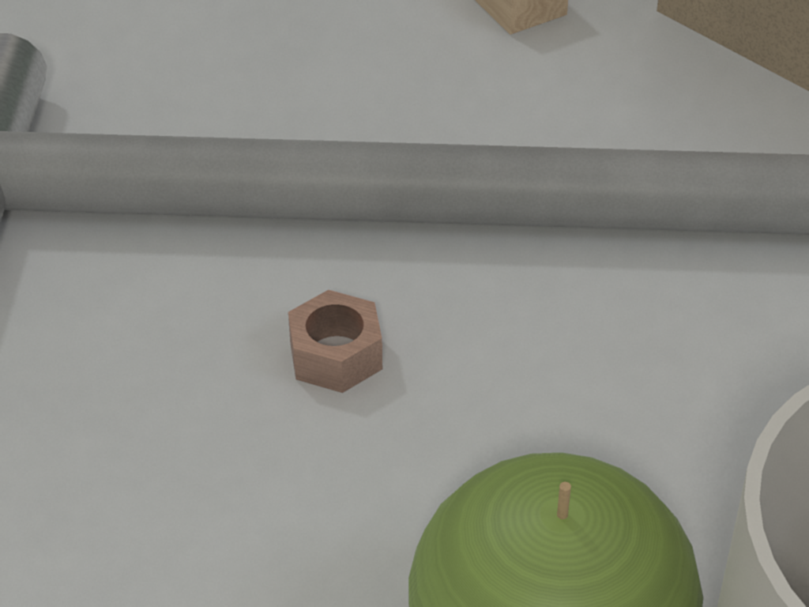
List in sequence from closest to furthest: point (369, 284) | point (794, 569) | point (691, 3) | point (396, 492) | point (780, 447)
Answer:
point (780, 447)
point (794, 569)
point (396, 492)
point (369, 284)
point (691, 3)

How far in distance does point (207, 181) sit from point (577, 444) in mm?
143

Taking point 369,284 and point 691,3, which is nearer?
point 369,284

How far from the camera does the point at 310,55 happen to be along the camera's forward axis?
61.3 cm

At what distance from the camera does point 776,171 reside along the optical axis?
0.53 meters

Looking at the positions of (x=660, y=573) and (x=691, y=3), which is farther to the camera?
(x=691, y=3)

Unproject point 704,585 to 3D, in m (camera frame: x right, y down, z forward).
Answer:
(0.079, 0.074, 0.451)

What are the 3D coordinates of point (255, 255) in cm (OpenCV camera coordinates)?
(-4.7, -1.5, 54.0)

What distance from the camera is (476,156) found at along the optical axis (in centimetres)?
53.5

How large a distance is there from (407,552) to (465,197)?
12.5 centimetres

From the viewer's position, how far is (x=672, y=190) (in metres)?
0.53

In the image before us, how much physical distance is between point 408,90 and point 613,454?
0.572 ft

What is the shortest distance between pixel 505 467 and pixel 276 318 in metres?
0.14

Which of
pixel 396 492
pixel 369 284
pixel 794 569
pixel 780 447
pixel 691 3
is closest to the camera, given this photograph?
pixel 780 447

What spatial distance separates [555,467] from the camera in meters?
0.40

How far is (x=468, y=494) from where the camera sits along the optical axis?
0.40m

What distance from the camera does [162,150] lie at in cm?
53.7

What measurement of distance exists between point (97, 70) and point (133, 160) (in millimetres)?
84

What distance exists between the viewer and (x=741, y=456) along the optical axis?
1.582 ft

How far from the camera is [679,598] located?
0.39 metres

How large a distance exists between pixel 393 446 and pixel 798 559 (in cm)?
12.4

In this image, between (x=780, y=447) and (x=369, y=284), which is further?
(x=369, y=284)

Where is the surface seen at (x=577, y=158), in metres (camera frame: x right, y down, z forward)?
(0.054, -0.045, 0.534)
